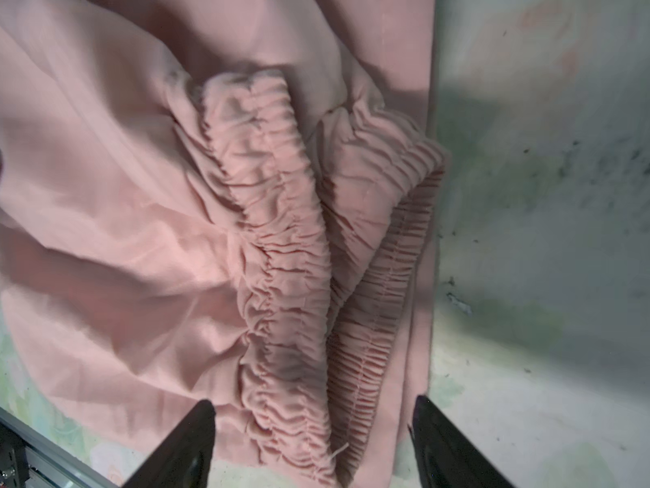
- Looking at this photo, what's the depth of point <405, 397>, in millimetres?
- 134 millimetres
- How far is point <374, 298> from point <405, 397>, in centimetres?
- 5.4 centimetres
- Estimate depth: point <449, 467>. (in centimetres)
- 6.8 centimetres
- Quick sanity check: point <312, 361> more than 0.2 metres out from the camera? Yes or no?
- no
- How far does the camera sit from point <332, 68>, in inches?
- 3.7 inches
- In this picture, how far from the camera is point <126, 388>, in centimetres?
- 13.9 centimetres
